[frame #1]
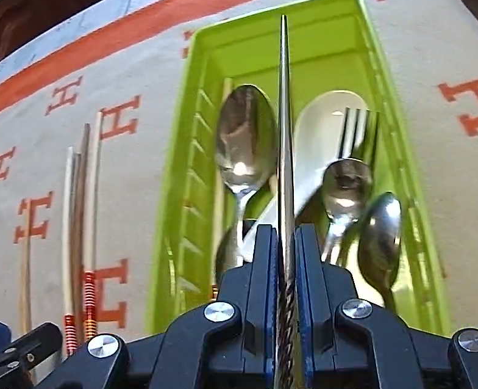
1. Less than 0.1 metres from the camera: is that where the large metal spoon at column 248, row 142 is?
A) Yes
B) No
B
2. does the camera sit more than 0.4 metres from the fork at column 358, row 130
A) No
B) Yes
A
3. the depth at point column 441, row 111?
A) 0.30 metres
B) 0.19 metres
B
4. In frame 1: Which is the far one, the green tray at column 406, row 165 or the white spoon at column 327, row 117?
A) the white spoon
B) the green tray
A
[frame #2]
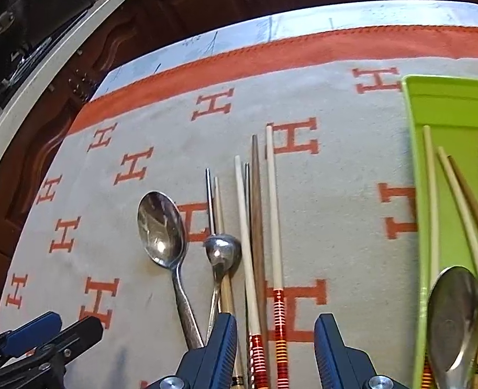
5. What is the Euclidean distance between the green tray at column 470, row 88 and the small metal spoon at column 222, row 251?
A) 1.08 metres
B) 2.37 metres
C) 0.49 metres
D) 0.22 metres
D
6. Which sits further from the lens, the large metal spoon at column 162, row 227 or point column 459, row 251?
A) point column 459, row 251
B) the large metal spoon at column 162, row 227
B
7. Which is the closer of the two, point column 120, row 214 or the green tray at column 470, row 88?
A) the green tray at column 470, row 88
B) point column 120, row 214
A
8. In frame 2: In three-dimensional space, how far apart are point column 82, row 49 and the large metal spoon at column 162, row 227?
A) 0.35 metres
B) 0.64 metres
B
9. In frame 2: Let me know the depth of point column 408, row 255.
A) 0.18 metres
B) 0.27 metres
A
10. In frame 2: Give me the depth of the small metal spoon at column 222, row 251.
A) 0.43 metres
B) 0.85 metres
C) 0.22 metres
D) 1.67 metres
C
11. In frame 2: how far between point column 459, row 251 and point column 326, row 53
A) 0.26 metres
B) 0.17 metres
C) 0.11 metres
A
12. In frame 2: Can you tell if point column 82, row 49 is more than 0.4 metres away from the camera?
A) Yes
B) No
A
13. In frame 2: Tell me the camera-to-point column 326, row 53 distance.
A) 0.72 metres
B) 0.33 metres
B
